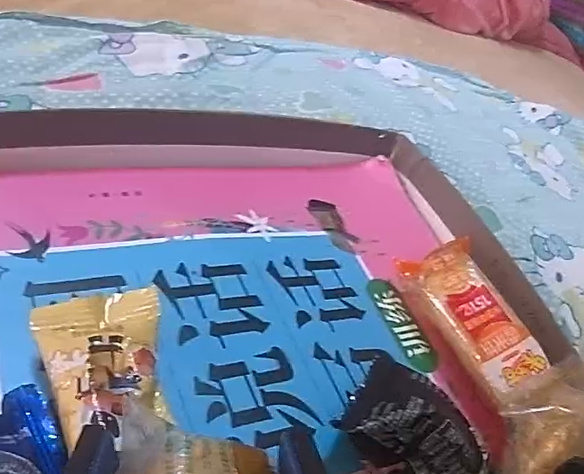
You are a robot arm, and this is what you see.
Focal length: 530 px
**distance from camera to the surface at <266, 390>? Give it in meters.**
I'd estimate 0.177 meters.

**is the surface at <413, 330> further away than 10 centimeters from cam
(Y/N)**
Y

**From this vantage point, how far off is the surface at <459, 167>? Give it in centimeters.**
It's 36.9 centimeters away.

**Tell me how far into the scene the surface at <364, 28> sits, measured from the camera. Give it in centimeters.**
Somewhere near 57.2 centimeters.

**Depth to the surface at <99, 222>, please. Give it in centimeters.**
Approximately 20.6 centimeters.

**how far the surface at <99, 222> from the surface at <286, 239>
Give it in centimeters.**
8.4 centimeters

